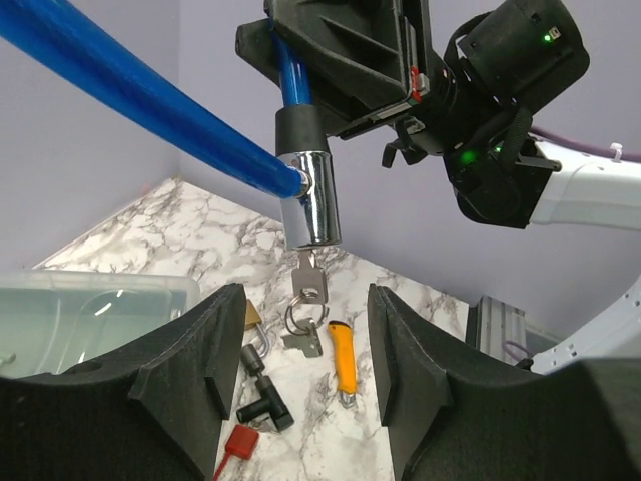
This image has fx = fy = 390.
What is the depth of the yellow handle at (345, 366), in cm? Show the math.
True size ≈ 12.1 cm
Opposite edges: (338, 320), (350, 393)
Size in the image = √((350 - 338)² + (393 - 320)²) = 74 px
Distance = focal length · true size / size in the image = 390 · 12.1 / 74 = 63.8 cm
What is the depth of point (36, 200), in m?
0.599
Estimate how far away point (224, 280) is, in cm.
70.7
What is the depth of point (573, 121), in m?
0.598
